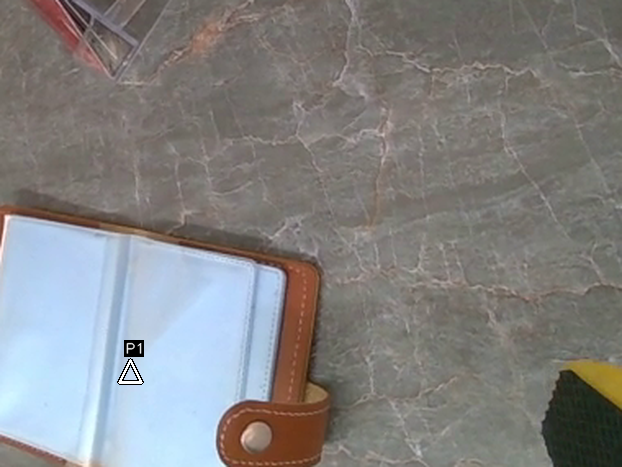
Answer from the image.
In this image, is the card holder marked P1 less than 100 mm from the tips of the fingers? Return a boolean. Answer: false
